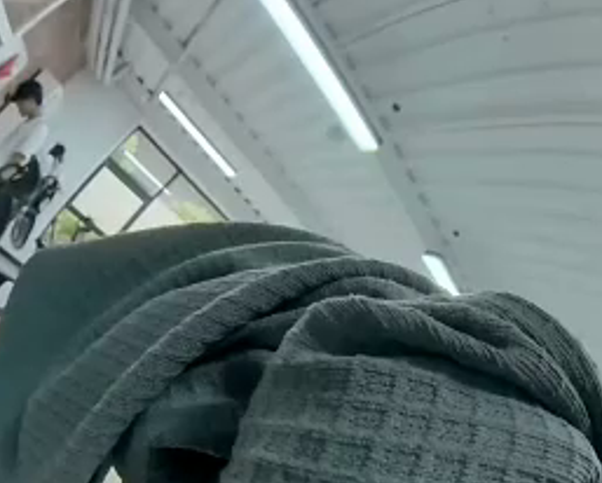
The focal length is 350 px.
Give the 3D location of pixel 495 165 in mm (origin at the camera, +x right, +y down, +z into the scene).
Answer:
(1235, -573, 2202)

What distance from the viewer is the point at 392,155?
2836 mm

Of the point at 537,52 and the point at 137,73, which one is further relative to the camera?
the point at 137,73

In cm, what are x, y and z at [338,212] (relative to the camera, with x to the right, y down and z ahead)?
(42.9, -35.0, 433.1)

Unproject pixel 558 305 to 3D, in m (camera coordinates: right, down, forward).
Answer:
(2.192, 0.439, 2.522)

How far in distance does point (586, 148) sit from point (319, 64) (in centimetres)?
155.5

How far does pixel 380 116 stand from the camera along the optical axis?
8.884ft

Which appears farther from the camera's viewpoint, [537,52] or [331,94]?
[331,94]

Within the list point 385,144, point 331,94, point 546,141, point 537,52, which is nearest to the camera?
point 537,52

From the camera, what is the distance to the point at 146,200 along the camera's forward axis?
5.756 m

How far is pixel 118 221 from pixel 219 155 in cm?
219.4

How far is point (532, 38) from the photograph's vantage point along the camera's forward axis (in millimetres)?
1498

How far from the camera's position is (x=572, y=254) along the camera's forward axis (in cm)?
209.7

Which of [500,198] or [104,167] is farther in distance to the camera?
[104,167]

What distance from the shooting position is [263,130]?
13.384ft

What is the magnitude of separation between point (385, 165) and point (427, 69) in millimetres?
854

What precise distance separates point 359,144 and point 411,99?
18.11 inches

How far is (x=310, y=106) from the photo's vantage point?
3223 mm

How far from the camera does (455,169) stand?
251.5cm

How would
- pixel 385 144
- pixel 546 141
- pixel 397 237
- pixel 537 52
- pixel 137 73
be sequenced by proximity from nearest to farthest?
pixel 537 52 < pixel 546 141 < pixel 385 144 < pixel 397 237 < pixel 137 73

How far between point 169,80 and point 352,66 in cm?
249.6

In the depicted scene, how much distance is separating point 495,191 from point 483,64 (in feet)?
2.969

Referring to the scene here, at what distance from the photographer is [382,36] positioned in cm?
218.6
